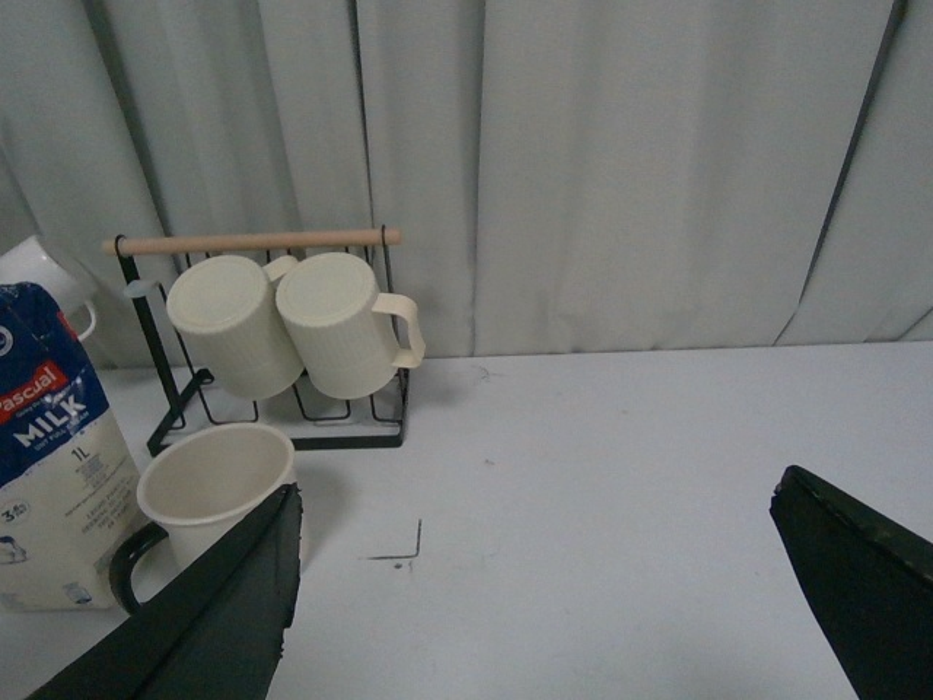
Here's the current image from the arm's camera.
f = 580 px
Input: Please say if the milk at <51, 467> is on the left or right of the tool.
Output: Left.
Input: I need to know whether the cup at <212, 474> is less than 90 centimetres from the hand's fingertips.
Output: Yep.
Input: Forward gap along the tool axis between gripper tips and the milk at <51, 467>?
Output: 6 inches.
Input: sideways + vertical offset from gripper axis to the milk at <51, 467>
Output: Left: 9 inches, down: 5 inches.
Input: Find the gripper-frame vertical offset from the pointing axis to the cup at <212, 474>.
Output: Down: 8 inches.
